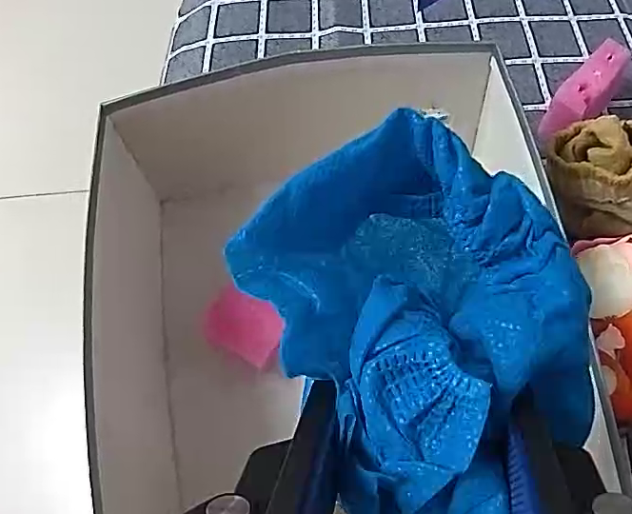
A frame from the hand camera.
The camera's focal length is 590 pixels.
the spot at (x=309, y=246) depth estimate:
5 in.
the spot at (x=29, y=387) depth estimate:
37 in.
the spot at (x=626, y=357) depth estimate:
9 in.
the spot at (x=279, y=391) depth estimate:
12 in.
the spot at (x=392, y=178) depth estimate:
5 in.
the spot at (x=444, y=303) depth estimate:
4 in.
